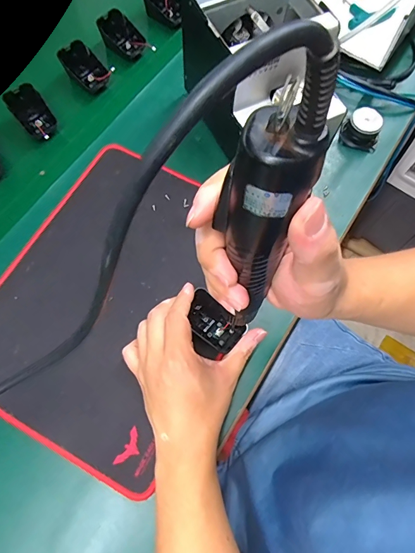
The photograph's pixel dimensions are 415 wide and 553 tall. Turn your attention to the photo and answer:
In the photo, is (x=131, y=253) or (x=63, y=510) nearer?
(x=63, y=510)

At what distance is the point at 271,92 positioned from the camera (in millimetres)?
423

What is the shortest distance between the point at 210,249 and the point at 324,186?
0.305 meters

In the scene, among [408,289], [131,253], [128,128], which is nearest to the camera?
[408,289]

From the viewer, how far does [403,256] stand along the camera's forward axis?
306 millimetres

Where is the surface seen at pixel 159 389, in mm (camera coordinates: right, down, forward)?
(-43, 103, 339)

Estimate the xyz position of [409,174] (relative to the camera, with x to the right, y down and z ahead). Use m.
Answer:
(0.466, -0.234, 0.860)

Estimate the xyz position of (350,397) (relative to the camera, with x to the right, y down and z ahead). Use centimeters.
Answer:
(15.6, 13.2, 40.6)

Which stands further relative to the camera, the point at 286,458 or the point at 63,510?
the point at 286,458

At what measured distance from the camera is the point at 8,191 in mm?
483

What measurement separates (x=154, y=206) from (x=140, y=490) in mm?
312

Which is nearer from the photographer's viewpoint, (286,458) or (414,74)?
(286,458)

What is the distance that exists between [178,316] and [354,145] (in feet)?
1.128

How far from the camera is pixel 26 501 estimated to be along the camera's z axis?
1.182 feet

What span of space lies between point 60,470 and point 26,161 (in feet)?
1.228

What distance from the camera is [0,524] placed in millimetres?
355

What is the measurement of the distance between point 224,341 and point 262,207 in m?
0.234

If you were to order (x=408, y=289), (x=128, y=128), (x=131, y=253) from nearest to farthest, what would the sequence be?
(x=408, y=289), (x=131, y=253), (x=128, y=128)

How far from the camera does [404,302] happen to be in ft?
0.933

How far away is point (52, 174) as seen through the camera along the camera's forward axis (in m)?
0.488

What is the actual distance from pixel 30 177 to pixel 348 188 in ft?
1.358

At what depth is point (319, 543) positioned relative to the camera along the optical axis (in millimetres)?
260

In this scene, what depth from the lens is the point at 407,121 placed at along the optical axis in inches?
20.51
